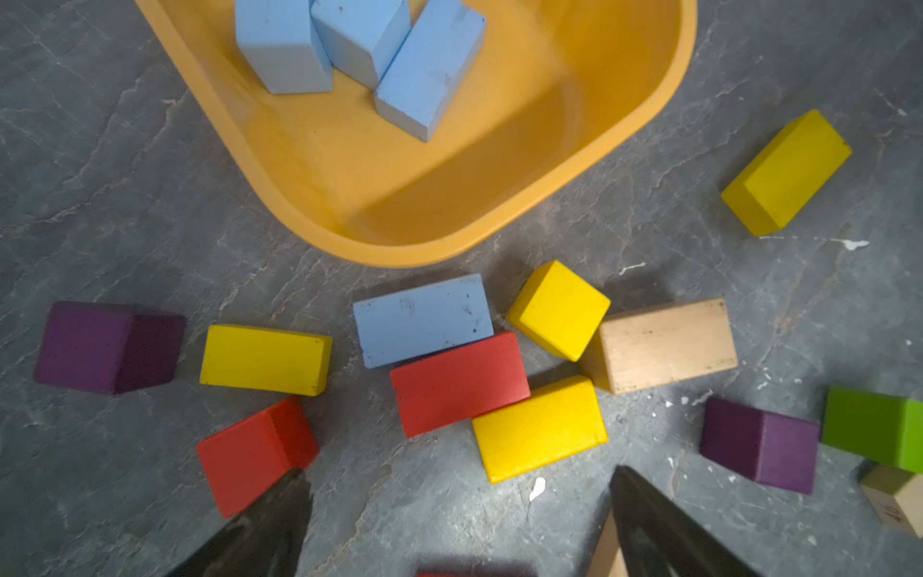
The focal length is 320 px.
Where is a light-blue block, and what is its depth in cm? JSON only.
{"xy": [428, 319], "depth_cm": 14.7}
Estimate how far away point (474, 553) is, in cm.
15.6
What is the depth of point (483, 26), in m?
0.157
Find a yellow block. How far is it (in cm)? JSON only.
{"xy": [543, 429], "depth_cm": 14.9}
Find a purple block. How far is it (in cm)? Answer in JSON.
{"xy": [110, 347], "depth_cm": 12.2}
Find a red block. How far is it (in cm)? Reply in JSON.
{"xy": [261, 447], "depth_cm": 12.4}
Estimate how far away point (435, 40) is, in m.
0.154
